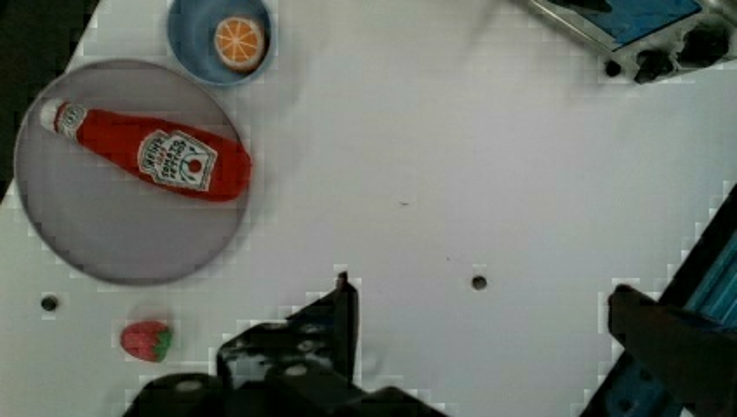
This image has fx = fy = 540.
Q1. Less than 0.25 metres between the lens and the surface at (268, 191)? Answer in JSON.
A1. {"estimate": false}

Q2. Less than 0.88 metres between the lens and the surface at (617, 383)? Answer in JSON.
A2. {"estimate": true}

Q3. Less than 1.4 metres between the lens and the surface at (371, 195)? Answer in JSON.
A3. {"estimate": true}

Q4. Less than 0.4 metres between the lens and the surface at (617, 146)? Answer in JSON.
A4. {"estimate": false}

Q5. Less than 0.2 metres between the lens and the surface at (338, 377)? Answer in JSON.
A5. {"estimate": true}

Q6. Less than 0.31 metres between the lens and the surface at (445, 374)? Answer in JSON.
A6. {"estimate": false}

